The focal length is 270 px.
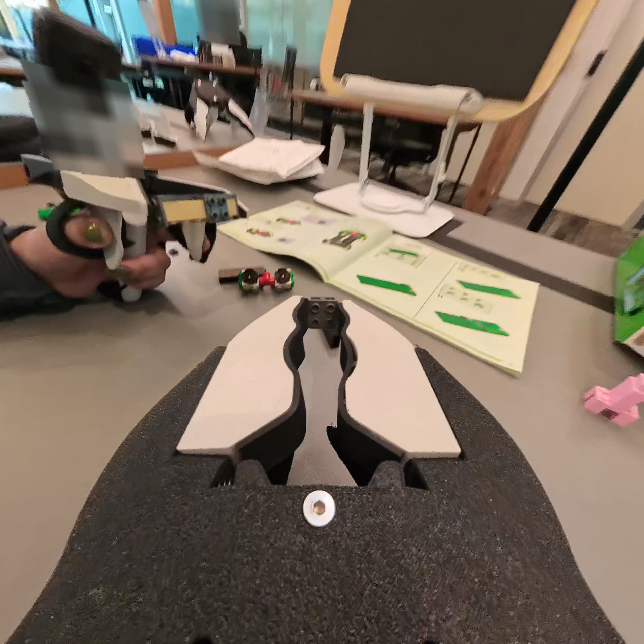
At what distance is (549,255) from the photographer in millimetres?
409

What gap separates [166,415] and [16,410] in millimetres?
181

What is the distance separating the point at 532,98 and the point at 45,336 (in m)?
0.536

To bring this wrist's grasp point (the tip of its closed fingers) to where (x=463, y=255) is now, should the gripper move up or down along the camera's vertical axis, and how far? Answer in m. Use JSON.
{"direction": "up", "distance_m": 0.084}

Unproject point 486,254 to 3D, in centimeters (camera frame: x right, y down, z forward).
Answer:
(23.8, -9.8, 39.2)

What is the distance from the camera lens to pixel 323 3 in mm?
3674

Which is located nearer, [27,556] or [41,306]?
[27,556]

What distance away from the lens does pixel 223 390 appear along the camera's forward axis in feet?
0.254

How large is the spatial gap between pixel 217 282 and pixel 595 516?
0.333 m

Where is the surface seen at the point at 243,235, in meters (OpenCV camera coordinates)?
(-0.107, -0.118, 0.369)

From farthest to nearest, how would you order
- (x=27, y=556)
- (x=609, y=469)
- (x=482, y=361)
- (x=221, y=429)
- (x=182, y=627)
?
(x=482, y=361) > (x=609, y=469) > (x=27, y=556) > (x=221, y=429) > (x=182, y=627)

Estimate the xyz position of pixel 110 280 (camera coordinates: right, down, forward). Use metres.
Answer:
(-0.187, -0.036, 0.240)

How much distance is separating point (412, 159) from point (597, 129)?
1.358 meters

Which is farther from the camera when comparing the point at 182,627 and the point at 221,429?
the point at 221,429

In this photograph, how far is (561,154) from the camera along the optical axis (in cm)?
271.0

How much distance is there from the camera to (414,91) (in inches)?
14.20

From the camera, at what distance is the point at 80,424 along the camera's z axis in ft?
0.542

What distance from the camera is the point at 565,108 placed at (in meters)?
2.506

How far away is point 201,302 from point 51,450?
146 mm

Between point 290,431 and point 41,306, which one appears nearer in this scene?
point 290,431

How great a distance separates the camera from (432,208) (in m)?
0.511

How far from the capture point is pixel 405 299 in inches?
11.36

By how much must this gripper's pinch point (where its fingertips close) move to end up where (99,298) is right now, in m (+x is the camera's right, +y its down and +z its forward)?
(-0.207, -0.012, 0.108)

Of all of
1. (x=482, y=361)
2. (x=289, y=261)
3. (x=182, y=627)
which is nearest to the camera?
(x=182, y=627)

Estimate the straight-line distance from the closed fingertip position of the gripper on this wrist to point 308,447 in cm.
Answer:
9.1

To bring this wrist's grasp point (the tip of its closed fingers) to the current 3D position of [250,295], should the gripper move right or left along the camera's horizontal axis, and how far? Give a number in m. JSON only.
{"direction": "left", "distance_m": 0.072}

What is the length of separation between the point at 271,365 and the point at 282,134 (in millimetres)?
5654
